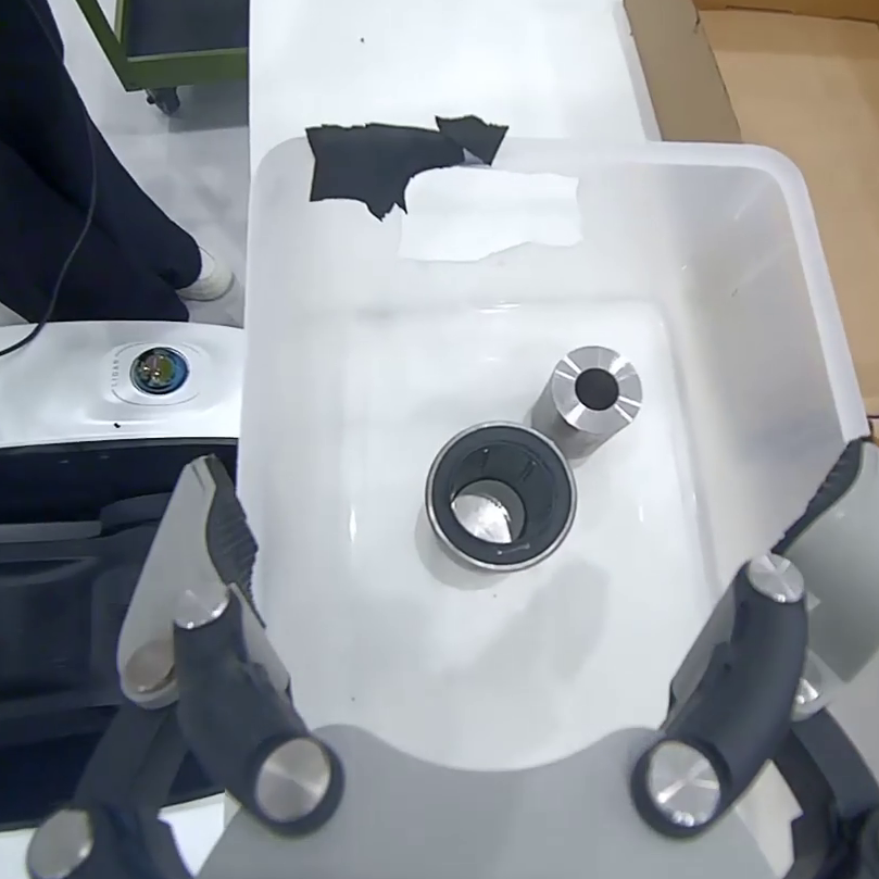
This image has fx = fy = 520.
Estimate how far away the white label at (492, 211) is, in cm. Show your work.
Actual size: about 7.1 cm
Edge pixels: (402, 220), (579, 204)
Size in pixels = sqrt((579 - 402)^2 + (220 - 204)^2) = 178 px
Distance from the camera = focal length * actual size / size in pixels = 520 * 7.1 / 178 = 20.7 cm
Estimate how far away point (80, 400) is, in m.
0.466
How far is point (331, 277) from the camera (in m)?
0.247
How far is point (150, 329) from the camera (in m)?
0.495
